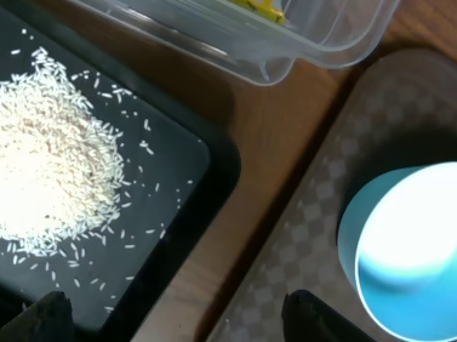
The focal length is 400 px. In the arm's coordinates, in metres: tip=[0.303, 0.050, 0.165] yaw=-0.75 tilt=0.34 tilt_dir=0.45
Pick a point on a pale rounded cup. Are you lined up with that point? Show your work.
Pale rounded cup: at (432, 243)
Going straight down, the gripper lands at: (140, 187)
Gap right in the image ≈ 0.218 m
Gap up in the image ≈ -0.045 m
Image right, in the arm's axes = (cos(yaw), sin(yaw)) = (cos(-0.75), sin(-0.75)) = (0.732, -0.682)
Image up, in the arm's axes = (-sin(yaw), cos(yaw)) = (0.682, 0.732)
Move = gap right · image right + gap up · image up = 0.218 · (0.732, -0.682) + (-0.045) · (0.682, 0.732) = (0.129, -0.182) m
Goal = tip + move = (0.303, 0.050) + (0.129, -0.182) = (0.432, -0.132) m
Length of the move = √(0.129² + (-0.182)²) = 0.223 m
Lined up (within 0.02 m)? 0.223 ≥ 0.02, so no
